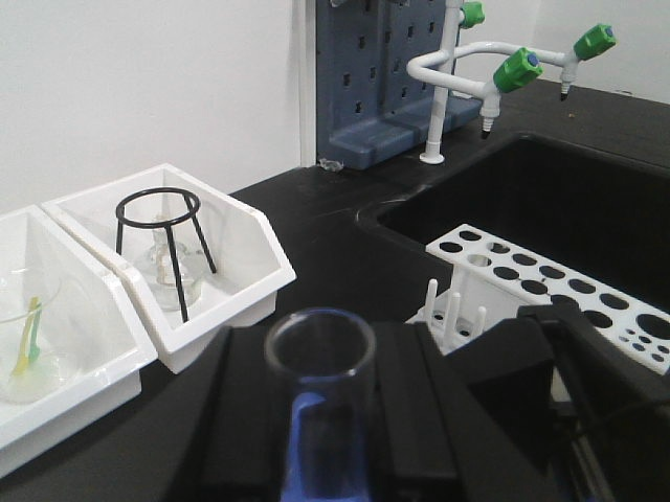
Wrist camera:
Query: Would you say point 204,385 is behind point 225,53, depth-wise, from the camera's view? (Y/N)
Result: N.
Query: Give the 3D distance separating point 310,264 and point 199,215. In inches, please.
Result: About 6.0 inches apart.
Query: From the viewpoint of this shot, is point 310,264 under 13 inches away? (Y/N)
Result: N.
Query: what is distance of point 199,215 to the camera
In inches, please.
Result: Estimated at 23.7 inches.
